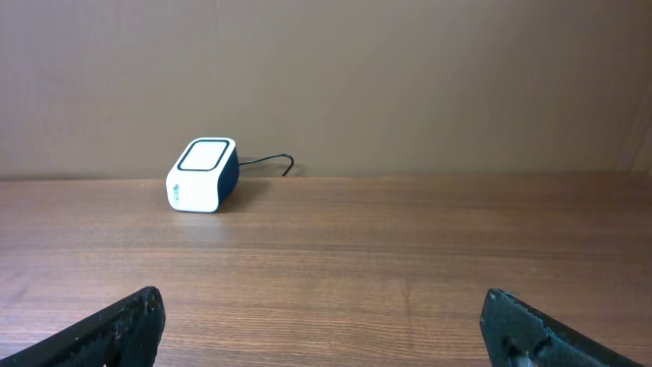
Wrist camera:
From where the picture was taken, the surface at (83, 350) is about 6 centimeters away.
Looking through the camera, the surface at (468, 272) is about 38 centimeters away.
The surface at (52, 294) and the surface at (367, 164) differ in depth, and the closer of them is the surface at (52, 294).
The actual distance between the surface at (468, 272) and the surface at (284, 102) is close to 41 centimeters.
The surface at (367, 164) and the surface at (52, 294) are 51 centimeters apart.
The picture puts the surface at (238, 88) at a depth of 60 centimeters.
The distance from the camera to the surface at (595, 125) is 58 centimeters.
In the real scene, the surface at (83, 350) and the surface at (238, 88) are separated by 58 centimeters, point to point.
